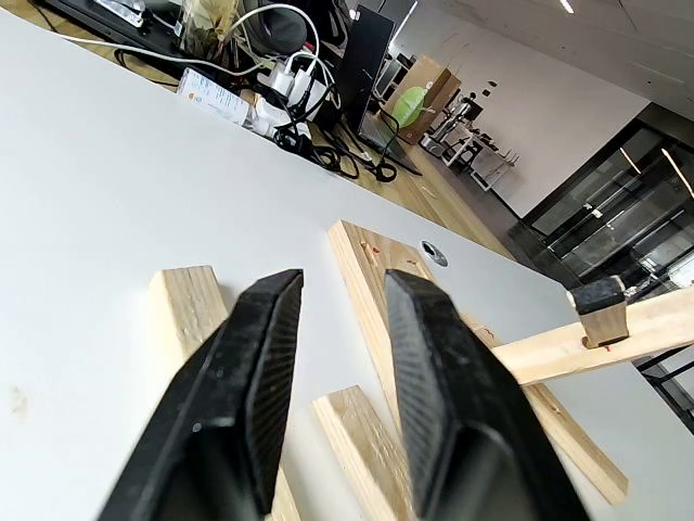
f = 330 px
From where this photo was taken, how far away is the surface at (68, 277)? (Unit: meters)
0.191 meters.
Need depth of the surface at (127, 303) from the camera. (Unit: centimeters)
20.0 centimeters.
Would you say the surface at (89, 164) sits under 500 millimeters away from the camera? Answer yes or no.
Yes.
